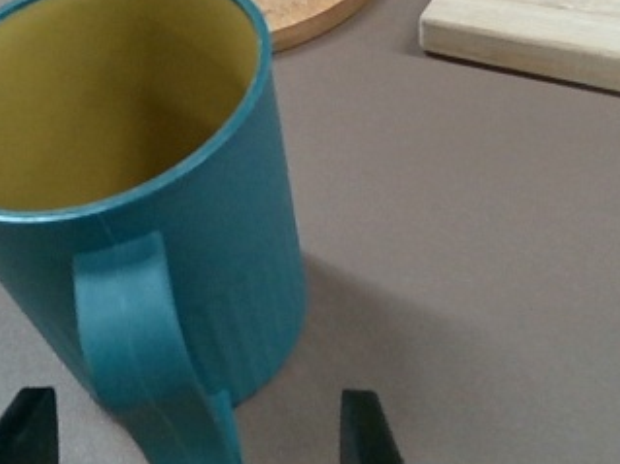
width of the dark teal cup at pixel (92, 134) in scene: 6.9 cm
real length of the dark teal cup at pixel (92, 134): 11.8 cm
